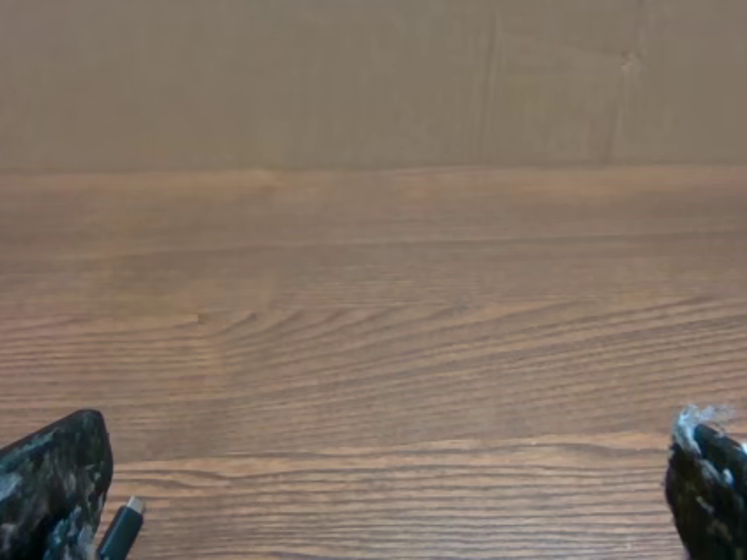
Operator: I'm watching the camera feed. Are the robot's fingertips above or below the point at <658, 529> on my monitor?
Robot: In the photo, the robot's fingertips are above the point at <658, 529>.
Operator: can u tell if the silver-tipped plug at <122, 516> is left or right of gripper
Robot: I'd say left.
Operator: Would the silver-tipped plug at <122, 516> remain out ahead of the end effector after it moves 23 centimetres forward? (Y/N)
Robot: N
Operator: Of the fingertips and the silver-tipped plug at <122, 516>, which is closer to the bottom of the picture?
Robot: The silver-tipped plug at <122, 516> is closer to the bottom edge than the fingertips.
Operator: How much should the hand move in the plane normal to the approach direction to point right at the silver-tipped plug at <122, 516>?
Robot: You'd move 12.4 centimetres to the left and 15.2 centimetres down.
